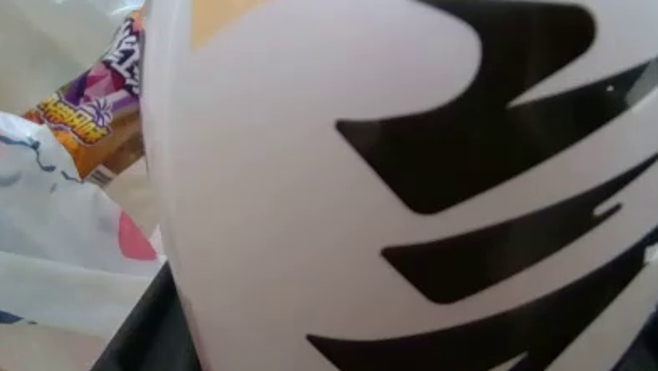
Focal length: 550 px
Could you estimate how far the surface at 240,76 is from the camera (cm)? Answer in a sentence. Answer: From the lens, the surface at 240,76 is about 5.4 cm away.
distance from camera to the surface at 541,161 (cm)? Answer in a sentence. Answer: From the lens, the surface at 541,161 is about 5.4 cm away.
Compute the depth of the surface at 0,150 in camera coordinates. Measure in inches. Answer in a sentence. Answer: The camera sees the surface at 0,150 at a depth of 6.4 in.
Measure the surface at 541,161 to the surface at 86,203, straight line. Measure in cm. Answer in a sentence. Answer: distance from the surface at 541,161 to the surface at 86,203 is roughly 17.7 cm
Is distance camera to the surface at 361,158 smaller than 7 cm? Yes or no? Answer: Yes.
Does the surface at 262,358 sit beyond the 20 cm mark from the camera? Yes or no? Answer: No.
